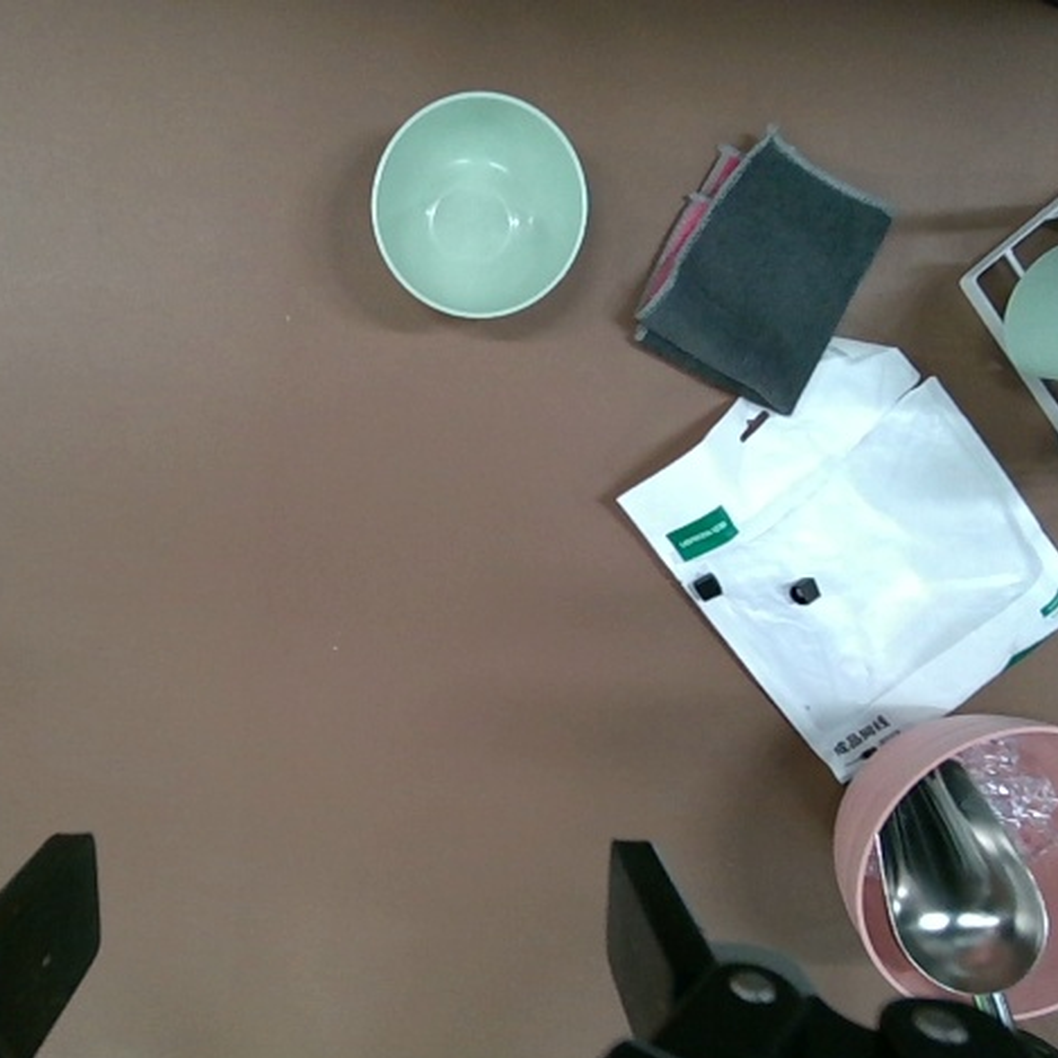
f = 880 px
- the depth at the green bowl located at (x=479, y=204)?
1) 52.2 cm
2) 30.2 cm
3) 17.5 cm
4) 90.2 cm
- 1)
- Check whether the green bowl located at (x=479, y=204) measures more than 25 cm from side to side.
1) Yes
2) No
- 2)
